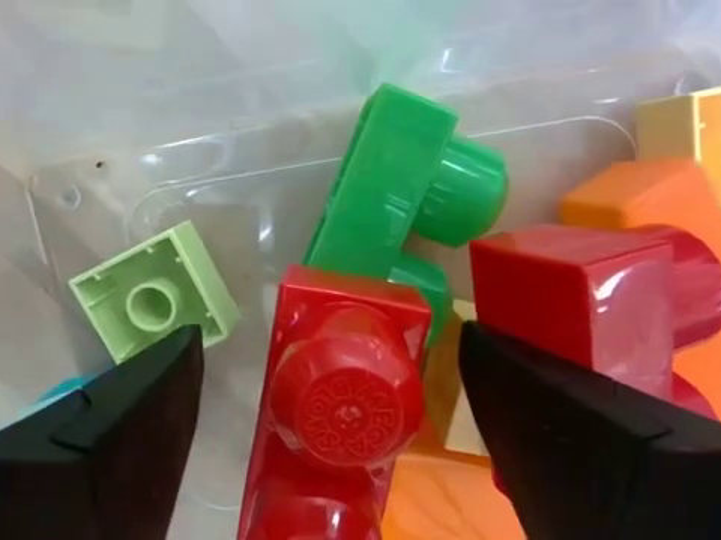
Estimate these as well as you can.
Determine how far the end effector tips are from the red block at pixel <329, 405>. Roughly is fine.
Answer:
approx. 3 centimetres
